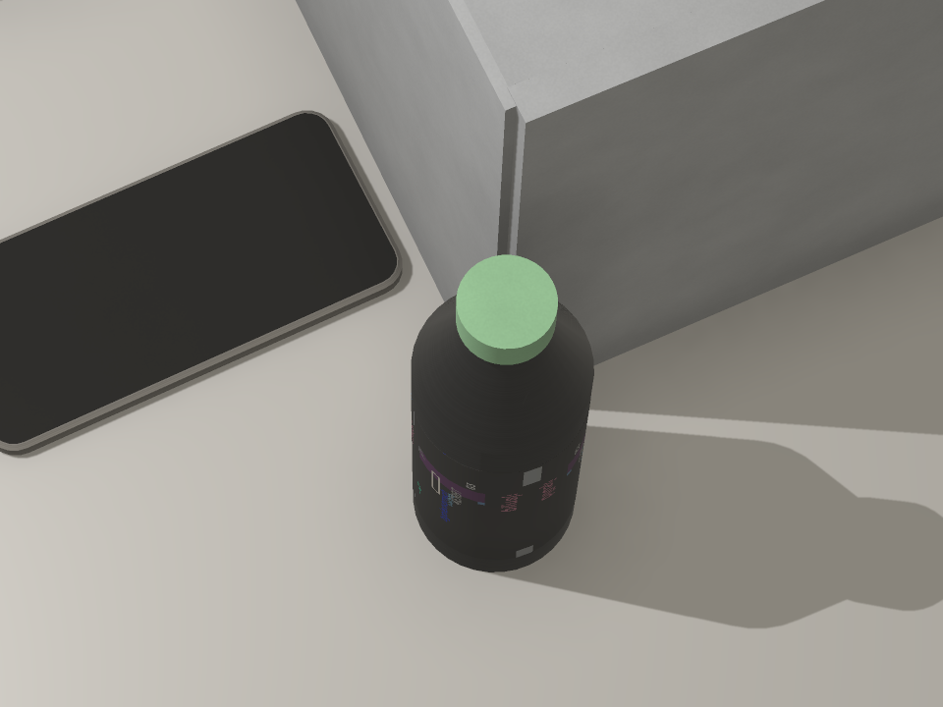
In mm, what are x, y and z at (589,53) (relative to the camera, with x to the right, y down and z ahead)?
(34, -86, 808)

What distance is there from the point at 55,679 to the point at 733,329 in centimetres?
27.1

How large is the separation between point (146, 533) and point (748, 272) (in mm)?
231

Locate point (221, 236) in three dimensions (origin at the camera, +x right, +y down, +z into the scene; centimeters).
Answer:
(-9.0, -4.2, 102.5)

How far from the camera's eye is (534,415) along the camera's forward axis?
34.00 inches

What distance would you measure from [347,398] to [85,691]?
0.457ft

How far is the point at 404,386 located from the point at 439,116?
147 millimetres

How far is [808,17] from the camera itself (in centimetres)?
82.1

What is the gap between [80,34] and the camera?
3.487 ft

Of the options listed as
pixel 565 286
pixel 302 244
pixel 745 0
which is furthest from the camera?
pixel 302 244

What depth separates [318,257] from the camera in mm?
1022

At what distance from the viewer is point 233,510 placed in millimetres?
995

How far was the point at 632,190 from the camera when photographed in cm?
88.1

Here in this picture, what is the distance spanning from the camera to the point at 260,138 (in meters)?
1.039

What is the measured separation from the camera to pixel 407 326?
3.352 ft

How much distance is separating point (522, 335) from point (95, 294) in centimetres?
24.0

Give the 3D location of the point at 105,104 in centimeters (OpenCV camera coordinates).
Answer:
(-13.6, -9.3, 105.3)

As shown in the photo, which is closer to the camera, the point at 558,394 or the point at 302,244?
the point at 558,394

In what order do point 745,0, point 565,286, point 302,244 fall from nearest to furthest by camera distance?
point 745,0 → point 565,286 → point 302,244

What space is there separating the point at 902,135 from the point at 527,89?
190 mm

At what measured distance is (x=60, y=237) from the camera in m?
1.024

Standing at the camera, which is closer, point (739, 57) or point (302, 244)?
point (739, 57)
